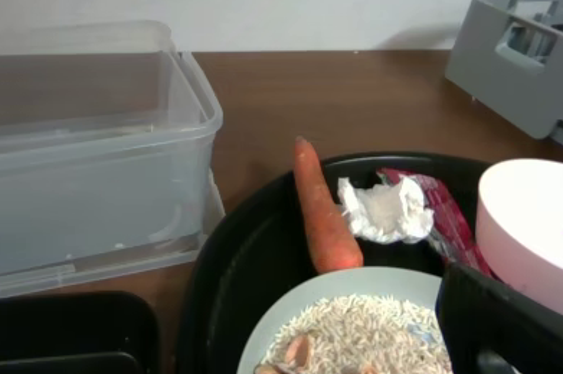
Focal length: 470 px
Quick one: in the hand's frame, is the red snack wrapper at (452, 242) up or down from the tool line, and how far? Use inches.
Down: 5.6 inches
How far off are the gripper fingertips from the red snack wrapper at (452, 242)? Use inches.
Approximately 11.2 inches
